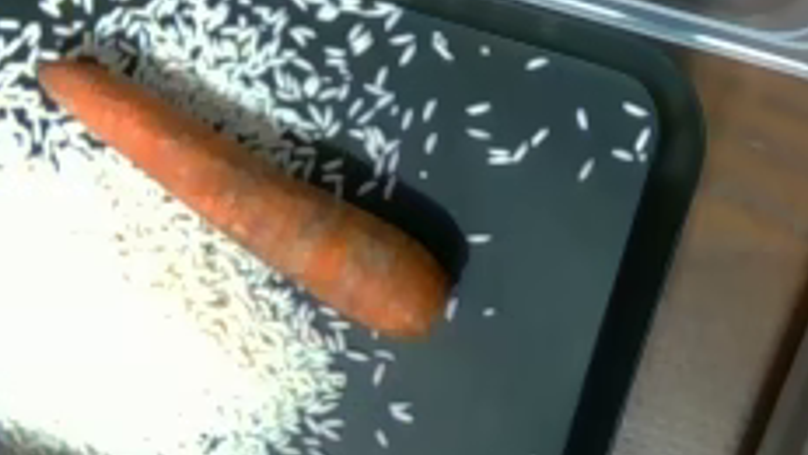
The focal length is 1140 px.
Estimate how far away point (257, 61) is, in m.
0.324
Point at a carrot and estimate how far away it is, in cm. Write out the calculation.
Position in the image: (323, 243)
Endpoints: (47, 92), (438, 309)
Apparent size = √((438 - 47)² + (309 - 92)²) = 447 px
Physical size ≈ 12.6 cm
Distance = focal length · physical size / apparent size = 1140 · 12.6 / 447 = 32.1 cm
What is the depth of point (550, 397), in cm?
32.5
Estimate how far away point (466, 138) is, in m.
0.320
